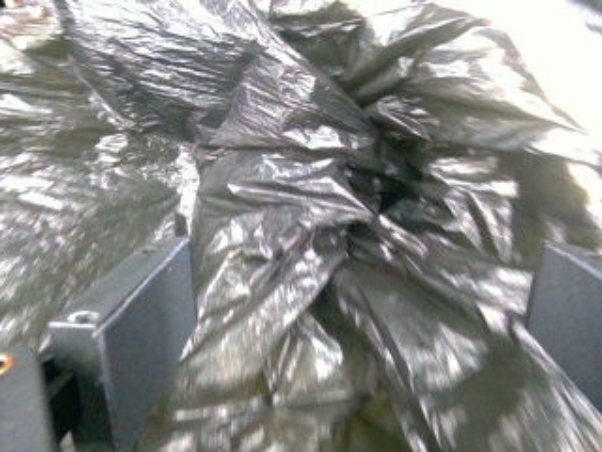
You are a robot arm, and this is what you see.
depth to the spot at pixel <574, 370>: 7.9 cm
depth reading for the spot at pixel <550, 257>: 8.6 cm
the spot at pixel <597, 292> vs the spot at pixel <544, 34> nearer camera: the spot at pixel <597, 292>
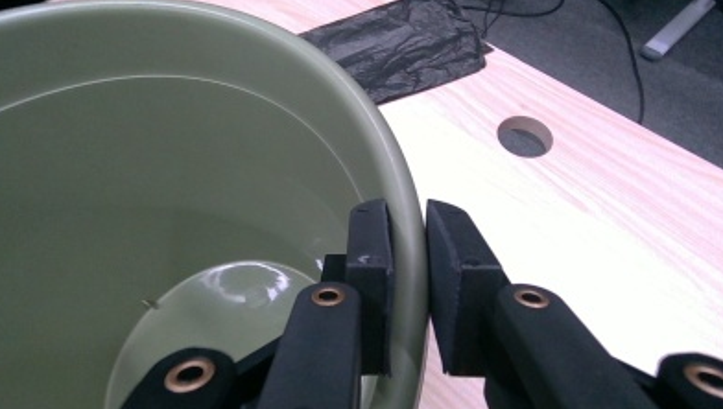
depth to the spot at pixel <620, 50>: 137.8 cm
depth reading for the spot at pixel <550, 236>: 31.3 cm
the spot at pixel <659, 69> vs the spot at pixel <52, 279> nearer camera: the spot at pixel <52, 279>
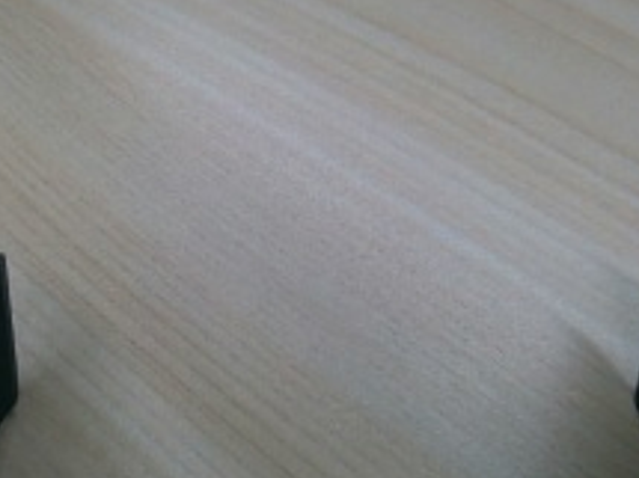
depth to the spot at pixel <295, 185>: 12.1 cm
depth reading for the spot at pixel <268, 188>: 12.1 cm
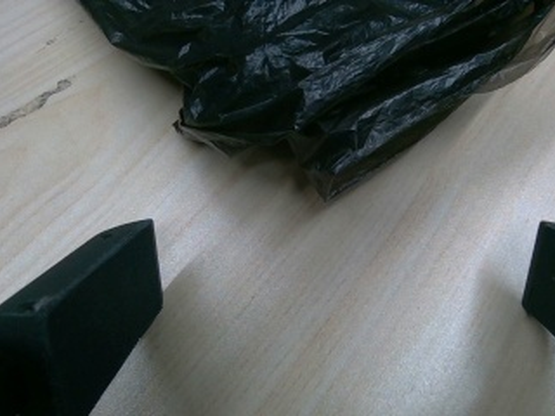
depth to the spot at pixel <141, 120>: 12.8 cm
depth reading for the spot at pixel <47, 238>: 11.1 cm
